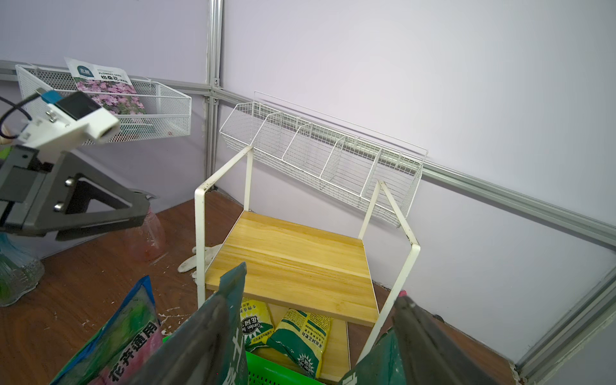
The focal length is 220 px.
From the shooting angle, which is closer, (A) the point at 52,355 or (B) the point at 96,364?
(B) the point at 96,364

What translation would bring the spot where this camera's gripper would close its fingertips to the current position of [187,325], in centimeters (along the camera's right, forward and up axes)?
(-4.2, -2.1, 0.6)

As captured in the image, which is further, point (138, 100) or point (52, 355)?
point (138, 100)

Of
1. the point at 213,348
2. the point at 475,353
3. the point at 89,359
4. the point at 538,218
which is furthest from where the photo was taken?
the point at 475,353

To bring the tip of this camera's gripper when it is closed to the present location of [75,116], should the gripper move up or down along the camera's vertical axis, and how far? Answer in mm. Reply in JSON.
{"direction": "up", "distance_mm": 118}

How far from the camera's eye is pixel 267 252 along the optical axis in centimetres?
41.3

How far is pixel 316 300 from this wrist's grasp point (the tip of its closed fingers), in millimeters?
286

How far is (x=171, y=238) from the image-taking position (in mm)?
648

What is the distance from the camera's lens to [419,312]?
0.082 metres

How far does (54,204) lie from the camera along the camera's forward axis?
0.570 ft

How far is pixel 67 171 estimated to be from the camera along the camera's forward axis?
0.593 feet

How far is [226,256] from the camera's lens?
0.380 meters

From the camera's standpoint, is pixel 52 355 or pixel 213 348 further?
pixel 52 355

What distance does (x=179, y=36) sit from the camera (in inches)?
25.37

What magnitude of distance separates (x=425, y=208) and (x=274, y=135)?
1.685ft

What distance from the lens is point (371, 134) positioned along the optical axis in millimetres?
595

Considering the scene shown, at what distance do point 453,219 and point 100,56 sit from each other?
95.0cm

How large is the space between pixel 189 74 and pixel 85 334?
2.218 ft

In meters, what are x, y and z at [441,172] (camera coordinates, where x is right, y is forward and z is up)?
(0.326, 0.532, 0.035)

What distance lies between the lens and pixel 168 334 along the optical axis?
0.440 meters

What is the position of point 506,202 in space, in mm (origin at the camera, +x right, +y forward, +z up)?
(443, 483, -32)

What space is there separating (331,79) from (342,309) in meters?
0.536

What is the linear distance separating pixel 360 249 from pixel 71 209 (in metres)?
0.463

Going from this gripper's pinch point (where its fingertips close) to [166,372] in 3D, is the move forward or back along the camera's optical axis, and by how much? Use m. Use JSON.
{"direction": "back", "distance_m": 0.035}

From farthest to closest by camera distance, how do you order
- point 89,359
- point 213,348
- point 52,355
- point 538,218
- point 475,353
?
point 475,353
point 538,218
point 52,355
point 89,359
point 213,348

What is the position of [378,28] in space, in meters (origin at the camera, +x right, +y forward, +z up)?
(0.168, 0.527, 0.363)

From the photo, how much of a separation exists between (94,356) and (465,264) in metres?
0.733
